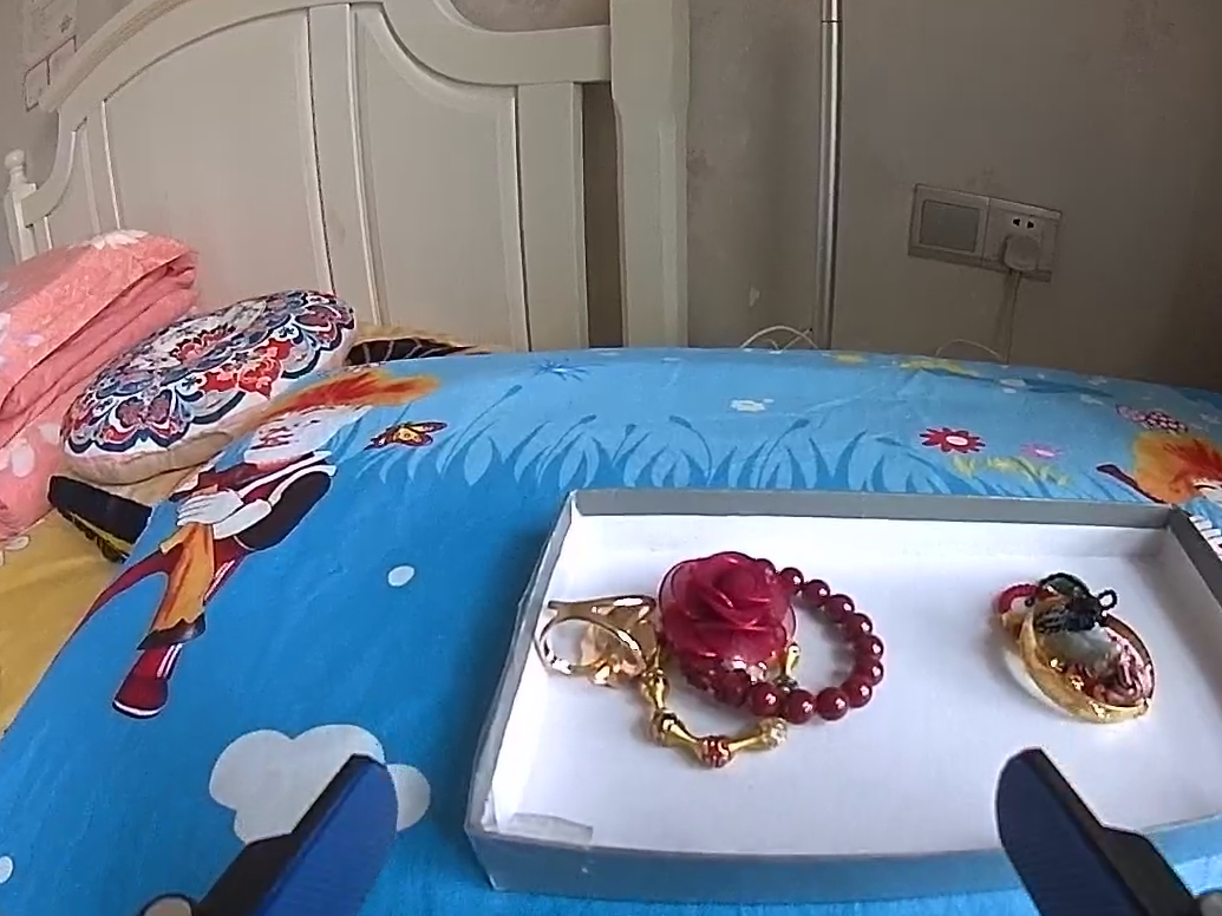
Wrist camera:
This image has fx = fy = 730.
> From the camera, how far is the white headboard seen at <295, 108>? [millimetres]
Roughly 761 mm.
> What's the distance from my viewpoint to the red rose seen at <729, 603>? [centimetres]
Roughly 24.4 cm.
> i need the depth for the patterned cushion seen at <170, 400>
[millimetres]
Estimated at 560 mm.
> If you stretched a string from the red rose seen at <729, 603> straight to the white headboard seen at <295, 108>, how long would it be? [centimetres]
Estimated: 100.5 cm.
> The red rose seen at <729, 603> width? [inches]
Close to 1.9 in.
